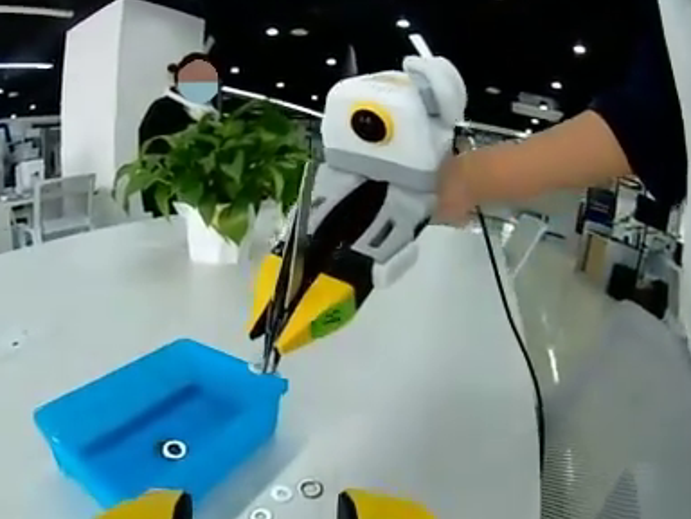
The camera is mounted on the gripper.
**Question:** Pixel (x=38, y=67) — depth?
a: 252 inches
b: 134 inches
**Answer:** b

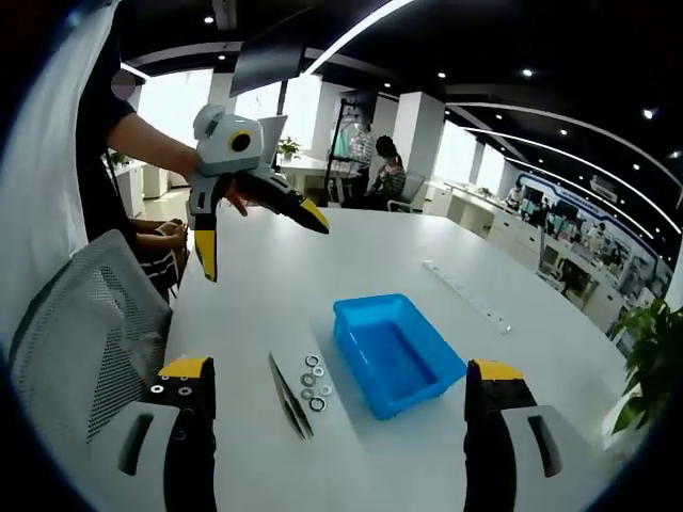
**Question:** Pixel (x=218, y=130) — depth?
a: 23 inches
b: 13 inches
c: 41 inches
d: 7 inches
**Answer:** d

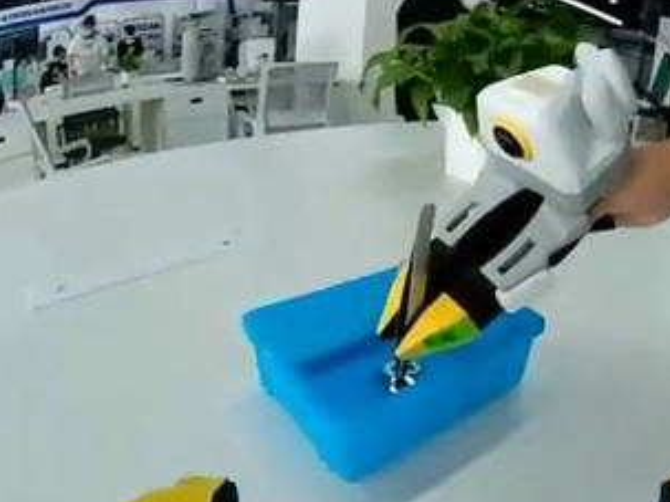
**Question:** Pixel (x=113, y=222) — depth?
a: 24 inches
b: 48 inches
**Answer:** a

